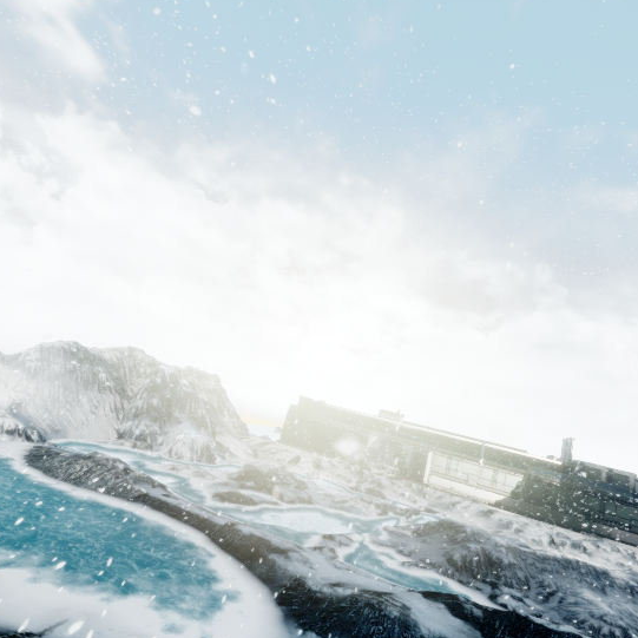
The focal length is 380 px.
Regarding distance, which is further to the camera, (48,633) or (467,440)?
(467,440)

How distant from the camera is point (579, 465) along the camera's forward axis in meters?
28.9

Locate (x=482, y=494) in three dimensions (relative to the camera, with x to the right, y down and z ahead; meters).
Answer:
(13.06, 14.21, 28.82)

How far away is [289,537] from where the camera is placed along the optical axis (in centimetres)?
1407

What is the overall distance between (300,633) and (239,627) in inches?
51.2

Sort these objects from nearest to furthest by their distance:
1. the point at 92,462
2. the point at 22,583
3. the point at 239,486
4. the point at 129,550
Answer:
the point at 22,583 → the point at 129,550 → the point at 92,462 → the point at 239,486

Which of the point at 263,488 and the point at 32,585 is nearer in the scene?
the point at 32,585

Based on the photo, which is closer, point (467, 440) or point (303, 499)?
point (303, 499)

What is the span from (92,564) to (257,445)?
2314cm

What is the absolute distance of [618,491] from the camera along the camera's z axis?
25906 mm

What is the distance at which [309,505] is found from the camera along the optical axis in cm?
1885

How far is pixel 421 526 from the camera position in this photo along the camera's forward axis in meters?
17.0

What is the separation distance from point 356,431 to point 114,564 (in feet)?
87.5

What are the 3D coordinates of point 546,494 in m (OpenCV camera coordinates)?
(17.25, 13.53, 27.35)

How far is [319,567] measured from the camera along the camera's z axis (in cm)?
1070

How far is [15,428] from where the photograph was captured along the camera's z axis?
1745 cm

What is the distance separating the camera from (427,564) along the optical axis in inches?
550

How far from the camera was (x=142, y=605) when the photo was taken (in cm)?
778

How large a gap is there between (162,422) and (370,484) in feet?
51.4

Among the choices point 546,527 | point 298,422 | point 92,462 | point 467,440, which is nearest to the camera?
point 92,462

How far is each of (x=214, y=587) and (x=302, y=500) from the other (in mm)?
10204

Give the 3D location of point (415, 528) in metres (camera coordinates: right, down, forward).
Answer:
(4.56, 10.00, 16.97)

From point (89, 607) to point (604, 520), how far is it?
32323mm
